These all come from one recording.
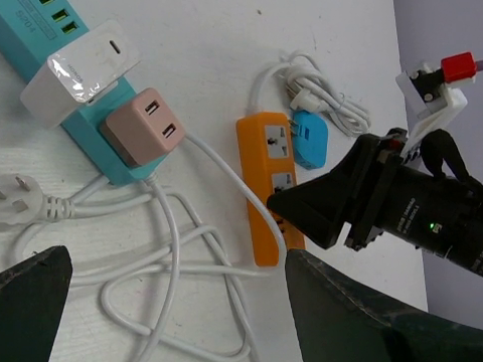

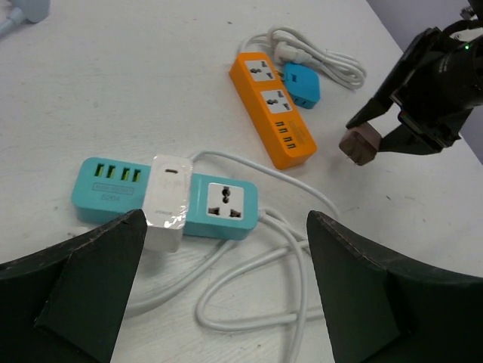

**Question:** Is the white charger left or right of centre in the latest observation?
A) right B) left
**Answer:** B)

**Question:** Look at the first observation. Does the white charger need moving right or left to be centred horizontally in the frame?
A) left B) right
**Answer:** B)

